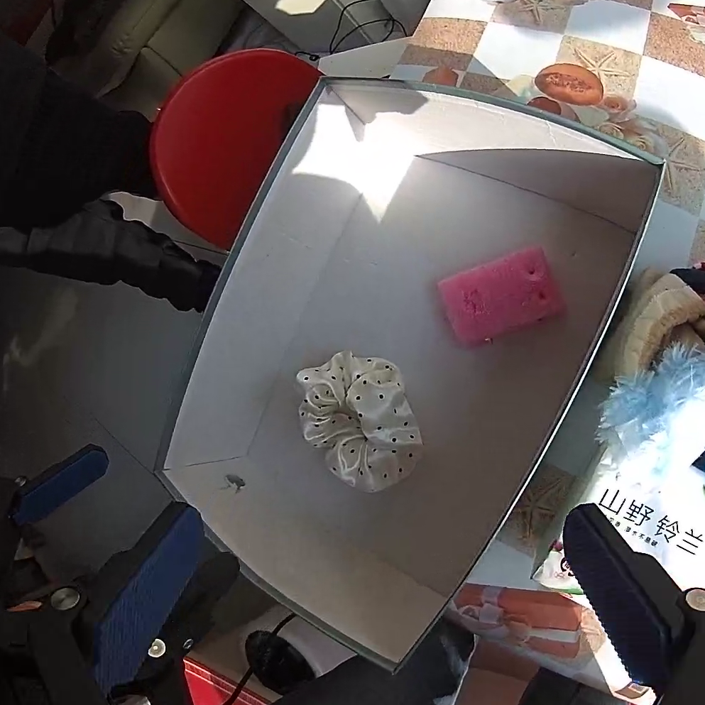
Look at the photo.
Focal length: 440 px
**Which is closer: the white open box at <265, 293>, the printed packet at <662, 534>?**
The nearer one is the printed packet.

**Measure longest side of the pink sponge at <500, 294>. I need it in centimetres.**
Best guess, 7.1 cm.

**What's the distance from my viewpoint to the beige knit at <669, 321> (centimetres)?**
Estimated at 17.7 cm.

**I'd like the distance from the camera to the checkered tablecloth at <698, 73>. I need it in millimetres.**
It's 202 mm away.

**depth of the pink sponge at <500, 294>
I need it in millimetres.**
About 252 mm from the camera.

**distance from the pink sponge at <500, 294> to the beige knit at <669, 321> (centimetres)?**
Just about 10.4 cm.

